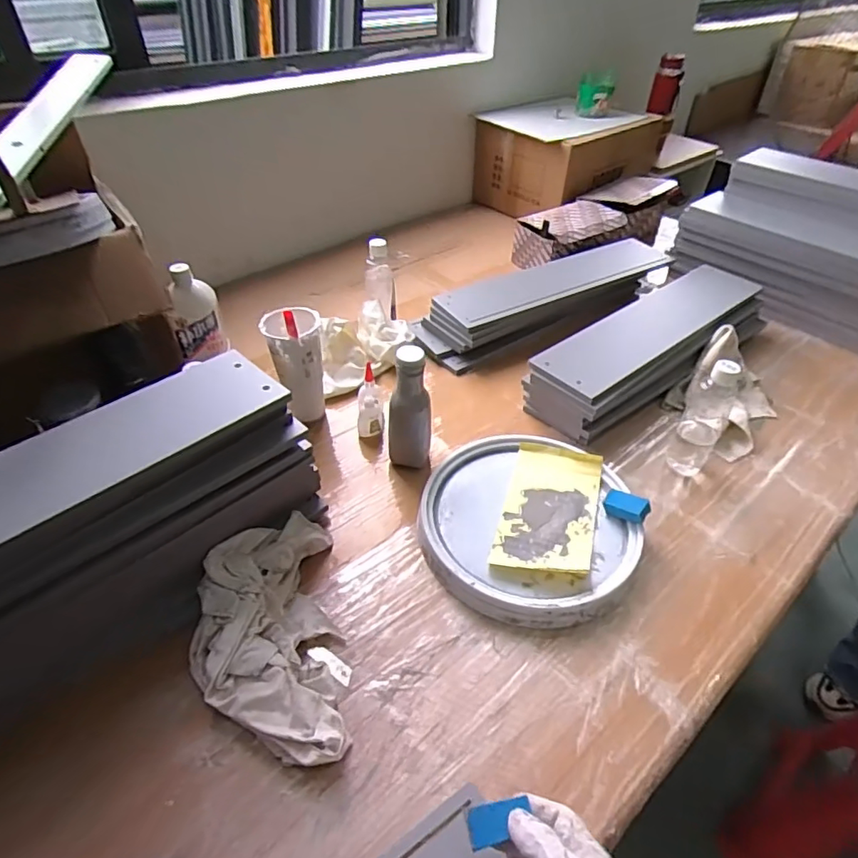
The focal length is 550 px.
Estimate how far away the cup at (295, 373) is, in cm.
82.6
